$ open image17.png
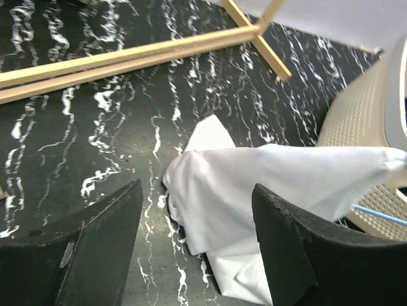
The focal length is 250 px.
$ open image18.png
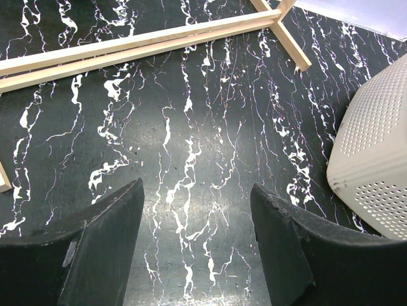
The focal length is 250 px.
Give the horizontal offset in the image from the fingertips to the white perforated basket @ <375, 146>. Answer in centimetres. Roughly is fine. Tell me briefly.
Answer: Should be 27 centimeters to the right.
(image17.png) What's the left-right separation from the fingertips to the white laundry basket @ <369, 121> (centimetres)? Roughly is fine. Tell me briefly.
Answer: For the white laundry basket @ <369, 121>: 28 centimeters to the right.
